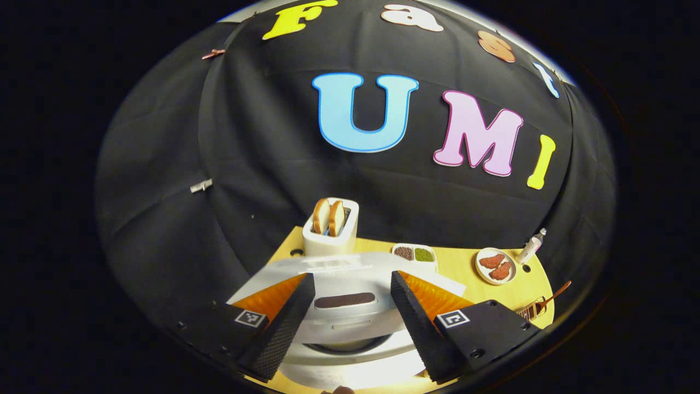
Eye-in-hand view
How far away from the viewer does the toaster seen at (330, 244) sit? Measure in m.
about 0.425 m
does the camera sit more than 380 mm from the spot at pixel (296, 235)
yes
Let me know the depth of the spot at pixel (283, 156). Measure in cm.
about 59.2 cm
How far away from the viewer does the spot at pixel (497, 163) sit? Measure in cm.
about 47.6 cm
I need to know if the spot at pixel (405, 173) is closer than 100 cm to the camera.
yes
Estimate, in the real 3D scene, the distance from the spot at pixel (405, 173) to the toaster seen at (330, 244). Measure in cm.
about 36.6 cm
